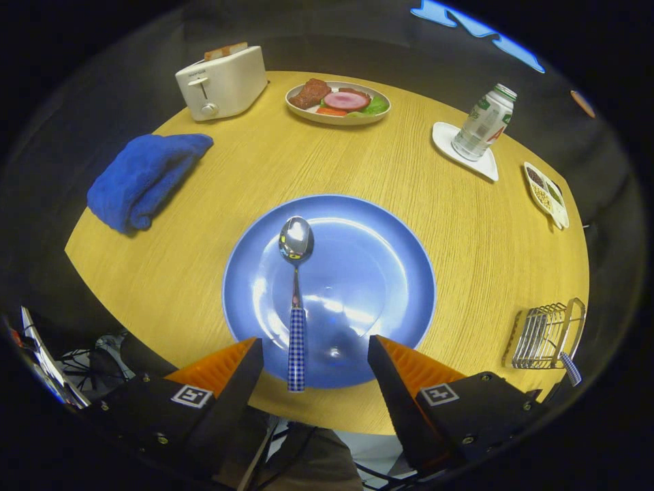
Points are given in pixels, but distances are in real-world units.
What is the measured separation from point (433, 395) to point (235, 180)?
318 mm

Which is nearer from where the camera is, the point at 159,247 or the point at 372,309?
the point at 372,309

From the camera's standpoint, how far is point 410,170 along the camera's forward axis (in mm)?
294

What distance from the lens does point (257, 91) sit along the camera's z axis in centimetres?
34.3

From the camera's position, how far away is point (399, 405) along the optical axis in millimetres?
77

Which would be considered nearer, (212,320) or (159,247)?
(212,320)

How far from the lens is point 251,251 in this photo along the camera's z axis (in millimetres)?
209

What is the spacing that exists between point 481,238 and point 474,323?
0.130 meters

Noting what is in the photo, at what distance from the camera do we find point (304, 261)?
219 millimetres

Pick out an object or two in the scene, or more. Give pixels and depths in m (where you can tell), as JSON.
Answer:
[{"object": "bottle", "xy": [484, 123]}, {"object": "blue towel", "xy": [146, 179], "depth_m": 0.202}, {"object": "blue plate", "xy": [374, 273], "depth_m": 0.221}, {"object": "wire cutlery holder", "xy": [545, 335]}, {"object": "white toaster", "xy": [222, 83]}, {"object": "checked handle", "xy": [571, 369]}]

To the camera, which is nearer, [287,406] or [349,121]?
[287,406]

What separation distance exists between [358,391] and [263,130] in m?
0.440

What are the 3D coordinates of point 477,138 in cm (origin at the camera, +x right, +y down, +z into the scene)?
(25.0, -20.6, 26.4)

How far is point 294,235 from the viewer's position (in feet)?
0.702

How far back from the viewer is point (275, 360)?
171 millimetres

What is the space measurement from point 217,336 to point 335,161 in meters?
0.288

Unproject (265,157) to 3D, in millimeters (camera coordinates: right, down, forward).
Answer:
(-88, -148, 292)

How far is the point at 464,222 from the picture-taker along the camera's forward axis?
0.261 meters
